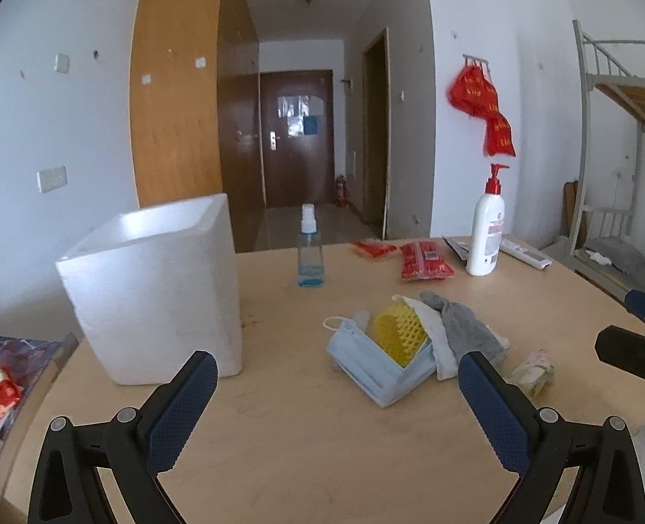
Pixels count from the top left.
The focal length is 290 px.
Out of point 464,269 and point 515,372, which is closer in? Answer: Point 515,372.
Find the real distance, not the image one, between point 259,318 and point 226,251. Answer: 119 mm.
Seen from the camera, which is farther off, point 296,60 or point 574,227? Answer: Point 296,60.
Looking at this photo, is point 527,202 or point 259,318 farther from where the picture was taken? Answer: Point 527,202.
